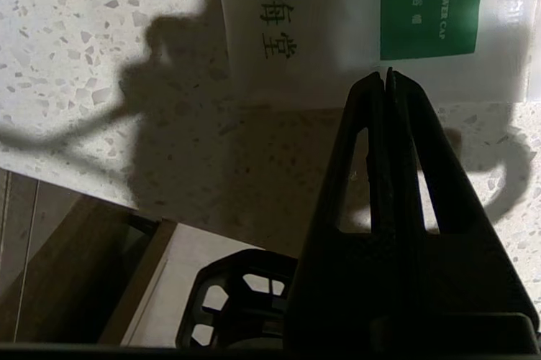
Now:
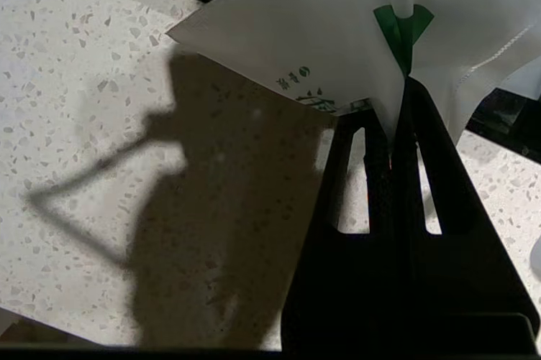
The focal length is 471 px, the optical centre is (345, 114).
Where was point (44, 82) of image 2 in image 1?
out of view
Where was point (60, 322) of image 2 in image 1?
[26, 168]
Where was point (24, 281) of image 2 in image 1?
out of view
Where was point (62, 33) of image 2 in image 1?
out of view
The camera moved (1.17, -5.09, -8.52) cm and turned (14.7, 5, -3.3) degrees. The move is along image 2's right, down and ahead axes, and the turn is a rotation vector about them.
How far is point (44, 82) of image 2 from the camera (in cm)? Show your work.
Same point in image 1: out of view, so can't triangulate
Depth: about 20.5 cm
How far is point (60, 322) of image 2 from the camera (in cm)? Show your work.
Same point in image 1: (26, 168)
Lens distortion: small
Corrected for the turn = (26, 168) rotated by (-14.7, -5, 3.3) degrees = (-68, 283)
Parallax in x = -68 - 60 = -128 px
Pixels from centre = -68 - 345 = -413 px
Depth = (focal length * move right - pixels from centre * move ahead) / parallax = (471 * 1.17 - (-413) * (-8.52)) / (-128) = (551.07 - 3518.76) / (-128) = -2967.69 / (-128) = 23.2 cm
